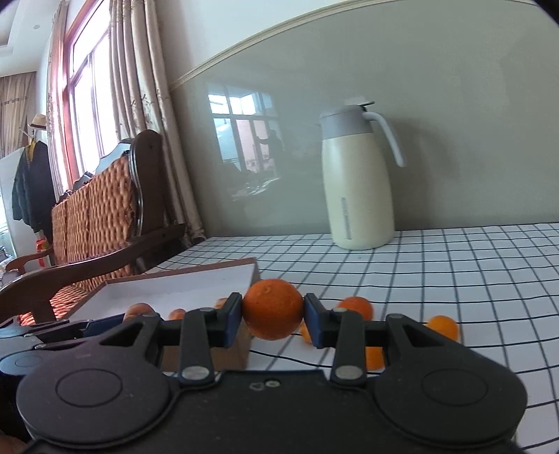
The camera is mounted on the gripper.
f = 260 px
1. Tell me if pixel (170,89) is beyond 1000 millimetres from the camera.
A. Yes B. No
B
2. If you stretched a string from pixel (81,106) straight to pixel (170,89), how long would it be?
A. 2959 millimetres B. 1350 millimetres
B
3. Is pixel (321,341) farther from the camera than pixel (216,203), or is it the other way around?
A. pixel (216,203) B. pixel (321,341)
A
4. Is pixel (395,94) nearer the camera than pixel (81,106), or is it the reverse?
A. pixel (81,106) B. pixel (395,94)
B
